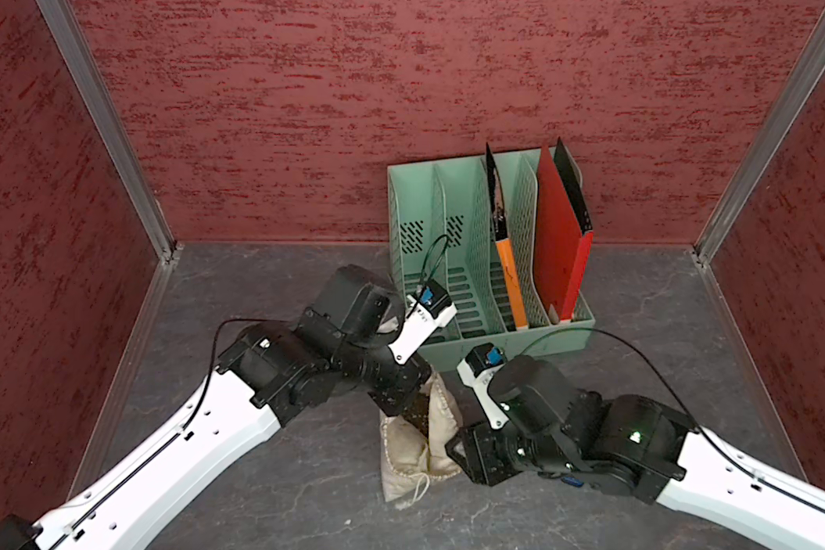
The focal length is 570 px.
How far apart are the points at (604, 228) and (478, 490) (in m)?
0.655
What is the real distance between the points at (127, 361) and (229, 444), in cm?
76.6
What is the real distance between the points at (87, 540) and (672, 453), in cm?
45.5
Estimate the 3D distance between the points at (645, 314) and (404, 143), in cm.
58.3
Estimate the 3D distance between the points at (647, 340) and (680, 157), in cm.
36.2
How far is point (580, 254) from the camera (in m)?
0.858
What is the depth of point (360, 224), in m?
1.236
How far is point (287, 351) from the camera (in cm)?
48.6
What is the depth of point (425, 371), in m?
0.615
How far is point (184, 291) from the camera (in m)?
1.167
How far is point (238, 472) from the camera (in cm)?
91.7
